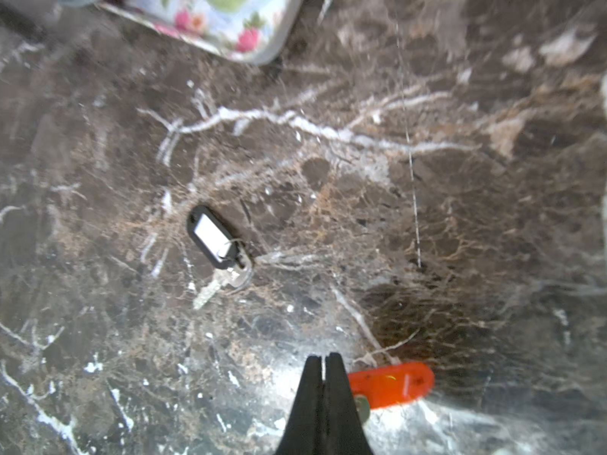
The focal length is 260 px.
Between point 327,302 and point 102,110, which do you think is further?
point 102,110

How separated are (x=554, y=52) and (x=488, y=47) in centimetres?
2.3

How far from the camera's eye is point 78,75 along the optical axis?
0.806 ft

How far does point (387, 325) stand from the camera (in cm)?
11.5

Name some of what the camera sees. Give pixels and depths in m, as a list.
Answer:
- red-tag key [394,384]: 0.100 m

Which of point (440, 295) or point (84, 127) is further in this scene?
point (84, 127)

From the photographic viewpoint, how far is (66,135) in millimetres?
251

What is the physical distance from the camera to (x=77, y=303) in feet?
0.761

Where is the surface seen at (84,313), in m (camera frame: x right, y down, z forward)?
(-0.180, 0.067, 0.227)

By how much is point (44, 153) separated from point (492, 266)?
0.376 metres

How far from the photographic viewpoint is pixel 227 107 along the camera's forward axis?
0.165 m

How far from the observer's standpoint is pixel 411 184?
0.113 meters

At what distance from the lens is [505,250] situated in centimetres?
9.5

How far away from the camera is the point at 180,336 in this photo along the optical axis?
0.576 feet

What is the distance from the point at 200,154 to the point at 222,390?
13.9cm

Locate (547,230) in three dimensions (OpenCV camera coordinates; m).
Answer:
(0.094, 0.001, 0.090)

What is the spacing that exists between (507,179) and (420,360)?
80 mm

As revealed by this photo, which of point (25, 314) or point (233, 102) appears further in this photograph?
point (25, 314)
